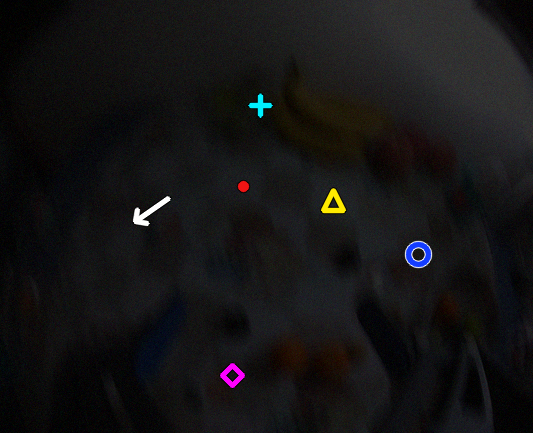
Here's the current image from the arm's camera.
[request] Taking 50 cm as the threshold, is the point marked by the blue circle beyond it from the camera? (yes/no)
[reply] no
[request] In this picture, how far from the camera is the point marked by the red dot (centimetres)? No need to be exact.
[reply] 27 cm
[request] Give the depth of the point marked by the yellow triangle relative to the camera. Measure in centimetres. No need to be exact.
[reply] 26 cm
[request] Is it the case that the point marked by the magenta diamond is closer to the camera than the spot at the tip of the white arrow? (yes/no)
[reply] yes
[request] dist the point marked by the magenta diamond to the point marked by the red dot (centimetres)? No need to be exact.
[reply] 23 cm
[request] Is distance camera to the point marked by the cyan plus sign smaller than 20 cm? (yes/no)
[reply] no
